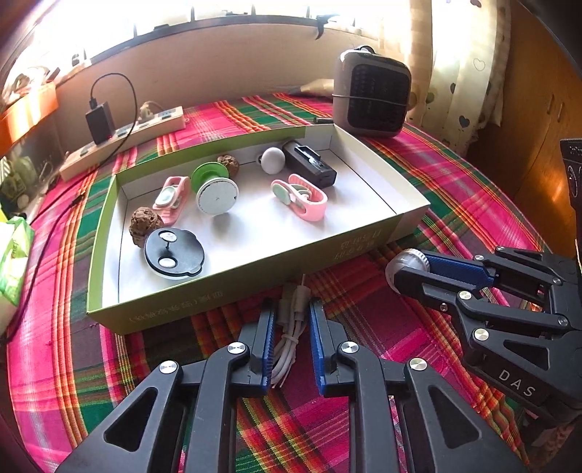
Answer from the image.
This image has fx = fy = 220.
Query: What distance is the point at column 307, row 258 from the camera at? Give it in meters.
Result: 0.123 m
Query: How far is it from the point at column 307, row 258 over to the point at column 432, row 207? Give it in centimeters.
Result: 16.5 cm
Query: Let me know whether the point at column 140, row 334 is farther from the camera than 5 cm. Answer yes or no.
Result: yes
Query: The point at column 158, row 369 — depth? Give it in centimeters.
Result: 6.1 cm
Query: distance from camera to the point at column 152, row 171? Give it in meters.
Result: 0.174 m
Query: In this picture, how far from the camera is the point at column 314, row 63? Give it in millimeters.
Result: 427 mm
